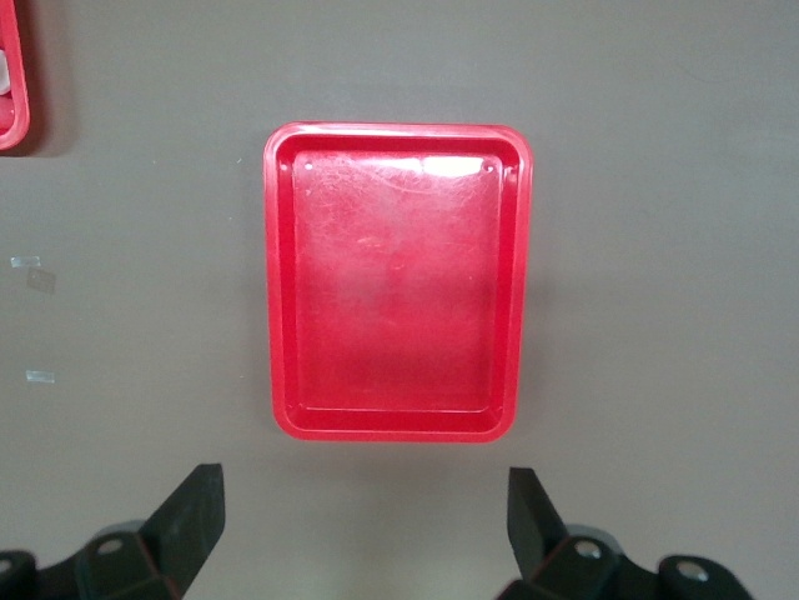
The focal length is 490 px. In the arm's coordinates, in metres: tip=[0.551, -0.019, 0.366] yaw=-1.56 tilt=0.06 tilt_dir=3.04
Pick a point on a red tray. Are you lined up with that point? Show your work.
Red tray: at (397, 224)
Where the gripper would land: (391, 298)
Offset right in the picture ≈ 0.007 m
Offset up in the picture ≈ 0.079 m
Picture right, in the arm's axes = (cos(yaw), sin(yaw)) = (cos(-1.56), sin(-1.56)) = (0.011, -1.000)
Picture up, in the arm's axes = (-sin(yaw), cos(yaw)) = (1.000, 0.011)
Move = offset right × picture right + offset up × picture up = 0.007 × (0.011, -1.000) + 0.079 × (1.000, 0.011) = (0.079, -0.006) m
Goal = tip + move = (0.551, -0.019) + (0.079, -0.006) = (0.630, -0.025) m
Distance to move = √(0.079² + (-0.006)²) = 0.079 m
Lined up (within 0.02 m)? 0.079 ≥ 0.02, so no
